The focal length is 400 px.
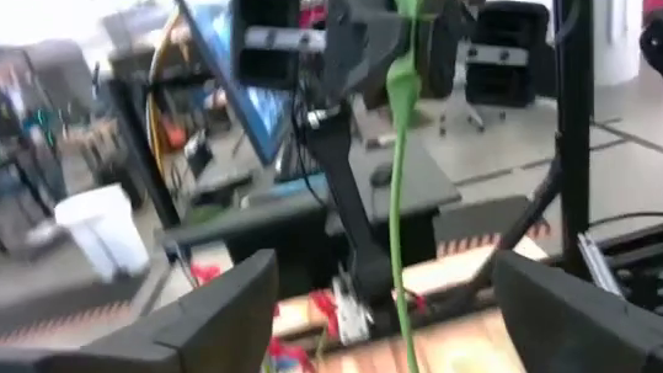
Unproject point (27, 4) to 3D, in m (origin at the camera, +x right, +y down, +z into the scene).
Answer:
(-2.847, -1.707, 3.901)

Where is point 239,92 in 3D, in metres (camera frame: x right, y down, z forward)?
(-0.207, -0.211, 0.918)

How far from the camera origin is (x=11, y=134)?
3.729 m

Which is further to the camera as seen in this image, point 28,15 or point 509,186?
point 28,15

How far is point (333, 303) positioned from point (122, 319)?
7.287ft

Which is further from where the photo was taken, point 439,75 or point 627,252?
point 627,252

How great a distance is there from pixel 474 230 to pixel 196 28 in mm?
2024

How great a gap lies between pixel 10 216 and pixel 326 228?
15.777ft

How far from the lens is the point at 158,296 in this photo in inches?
105.14

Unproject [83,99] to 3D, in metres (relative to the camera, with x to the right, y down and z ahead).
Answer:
(-2.605, -0.915, 4.313)

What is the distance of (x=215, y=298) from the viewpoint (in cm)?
7.6

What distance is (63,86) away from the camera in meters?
4.227

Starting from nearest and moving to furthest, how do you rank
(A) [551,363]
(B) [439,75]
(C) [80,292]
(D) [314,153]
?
1. (A) [551,363]
2. (B) [439,75]
3. (D) [314,153]
4. (C) [80,292]

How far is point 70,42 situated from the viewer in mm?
4075

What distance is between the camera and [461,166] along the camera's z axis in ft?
10.566

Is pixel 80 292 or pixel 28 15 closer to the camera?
pixel 80 292

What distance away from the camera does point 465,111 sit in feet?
14.468

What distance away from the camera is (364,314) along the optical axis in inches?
29.12

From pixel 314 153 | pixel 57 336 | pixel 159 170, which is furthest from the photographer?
pixel 57 336

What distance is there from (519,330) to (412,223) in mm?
908

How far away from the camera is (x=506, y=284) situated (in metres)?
0.097

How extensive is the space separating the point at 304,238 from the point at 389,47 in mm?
855

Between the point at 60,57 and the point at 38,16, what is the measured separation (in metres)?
0.379
